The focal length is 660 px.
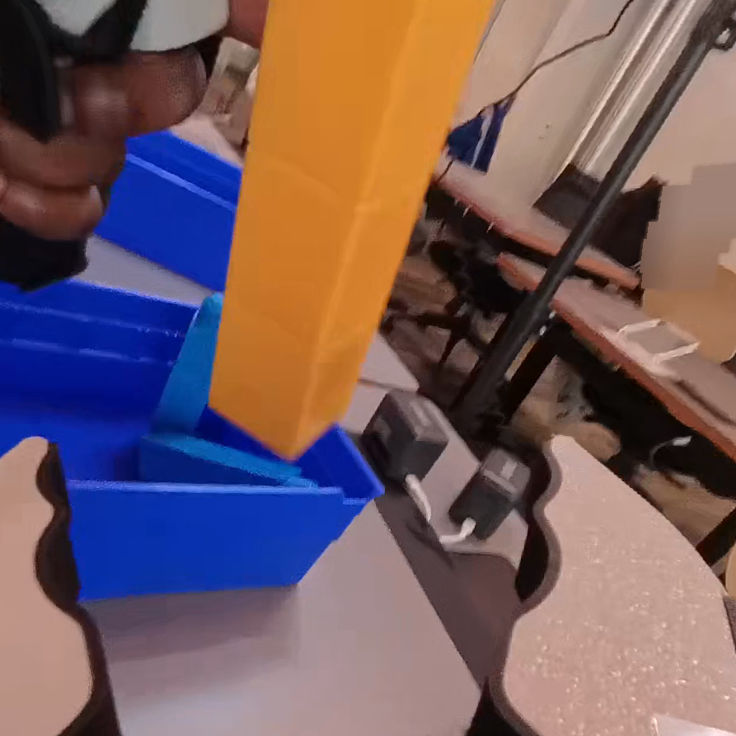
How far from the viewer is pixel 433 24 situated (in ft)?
0.409

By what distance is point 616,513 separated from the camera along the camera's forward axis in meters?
0.104

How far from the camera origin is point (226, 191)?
38.57 inches

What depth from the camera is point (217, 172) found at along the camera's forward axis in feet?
3.184

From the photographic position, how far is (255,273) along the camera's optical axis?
15.7 centimetres

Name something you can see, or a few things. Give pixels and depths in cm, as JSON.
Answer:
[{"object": "bench", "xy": [288, 696], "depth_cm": 36.4}]

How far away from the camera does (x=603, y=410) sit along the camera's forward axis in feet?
6.936

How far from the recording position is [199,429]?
53.2 cm

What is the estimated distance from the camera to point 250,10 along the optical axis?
0.578 ft

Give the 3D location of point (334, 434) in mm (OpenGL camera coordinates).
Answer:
(-25, -51, -458)
